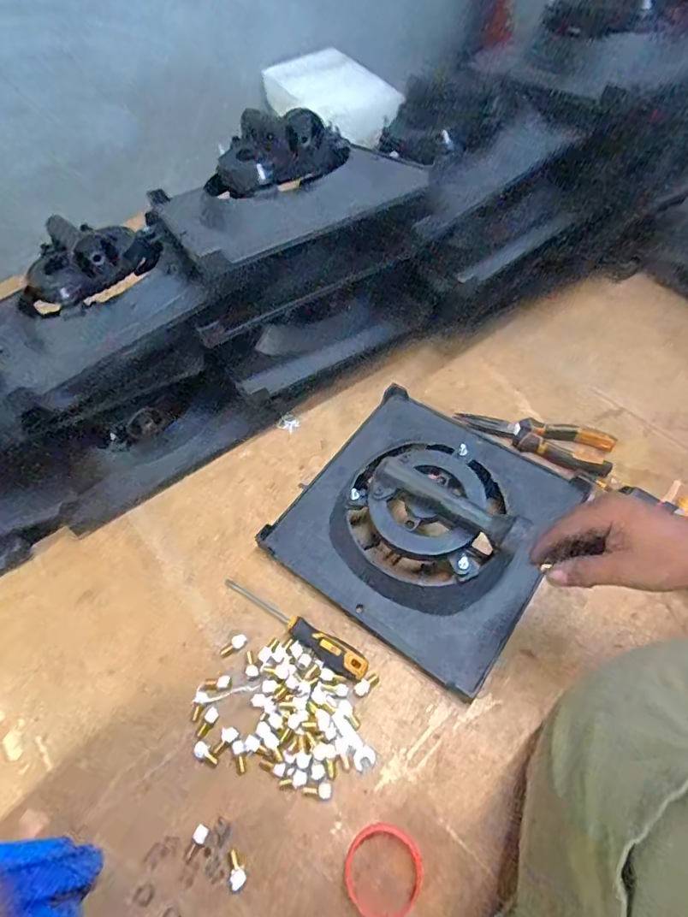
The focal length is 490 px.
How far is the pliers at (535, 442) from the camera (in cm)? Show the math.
Opposite edges: (456, 413), (611, 471)
True size across the line of sight ≈ 22.9 cm
Apparent size = sqrt((611 - 456)^2 + (471 - 413)^2) = 165 px
Depth = focal length * true size / apparent size = 490 * 22.9 / 165 = 68.0 cm
